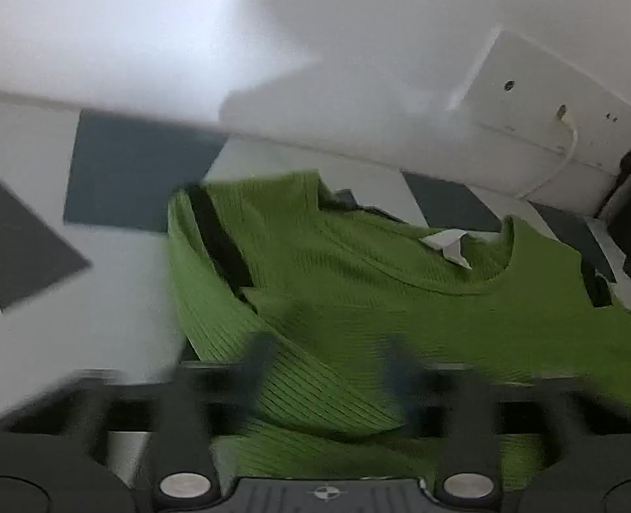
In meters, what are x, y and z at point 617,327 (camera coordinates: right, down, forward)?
(0.253, 0.063, 0.348)

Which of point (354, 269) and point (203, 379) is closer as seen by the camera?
point (203, 379)

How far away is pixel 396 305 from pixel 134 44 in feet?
0.801

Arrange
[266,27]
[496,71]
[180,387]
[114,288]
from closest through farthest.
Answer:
[180,387], [114,288], [266,27], [496,71]

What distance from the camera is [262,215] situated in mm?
277

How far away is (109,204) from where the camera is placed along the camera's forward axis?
255mm

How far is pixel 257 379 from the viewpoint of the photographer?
4.06 inches

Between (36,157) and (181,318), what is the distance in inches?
5.80

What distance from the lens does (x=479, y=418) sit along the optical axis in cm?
8.0

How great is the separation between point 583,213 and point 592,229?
43 millimetres

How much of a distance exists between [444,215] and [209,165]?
0.199 meters

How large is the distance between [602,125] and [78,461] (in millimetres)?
570

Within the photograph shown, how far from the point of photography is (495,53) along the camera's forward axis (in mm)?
370

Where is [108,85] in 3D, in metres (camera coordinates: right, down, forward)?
(-0.149, -0.120, 0.308)

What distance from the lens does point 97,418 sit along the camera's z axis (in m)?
0.078

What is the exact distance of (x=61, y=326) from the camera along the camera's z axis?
0.192 m

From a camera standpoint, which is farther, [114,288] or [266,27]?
[266,27]

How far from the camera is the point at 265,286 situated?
0.805ft

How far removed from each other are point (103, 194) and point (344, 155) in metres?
0.210

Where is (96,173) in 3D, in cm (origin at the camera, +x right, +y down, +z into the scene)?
(-13.2, -4.8, 26.8)

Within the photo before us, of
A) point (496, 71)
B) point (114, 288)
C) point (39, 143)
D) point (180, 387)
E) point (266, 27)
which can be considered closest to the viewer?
point (180, 387)

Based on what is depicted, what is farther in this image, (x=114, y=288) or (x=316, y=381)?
(x=114, y=288)

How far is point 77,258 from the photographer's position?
0.221 meters
